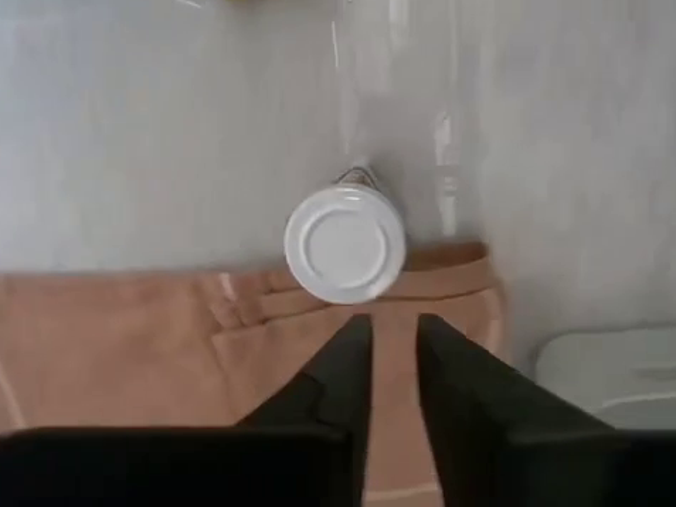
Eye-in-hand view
**Work out how far the white-lidded jar at pixel [346, 242] is from the surface at [618, 241]. Measure in inches.**
approx. 7.5 inches

**Report the depth value at the white-lidded jar at pixel [346, 242]. Measure in inches.**
approx. 6.6 inches

**What distance is there between the surface at [428, 487] and the surface at [435, 94]? Measure in inches.**
approx. 10.1 inches

**What's the distance between the surface at [328, 106] and the surface at [332, 249]? Measure in inches.**
approx. 4.8 inches

**how far the surface at [588, 61] from the surface at [586, 228]
Measure in inches.**
approx. 3.6 inches

**Depth to the surface at [428, 487], please. Measure in inches.**
approx. 12.3 inches

**how about the surface at [332, 249], is it farther than 3 inches from the camera**
yep

**What's the z-distance of the surface at [588, 61] from the camera? Measure in inches.**
approx. 9.4 inches

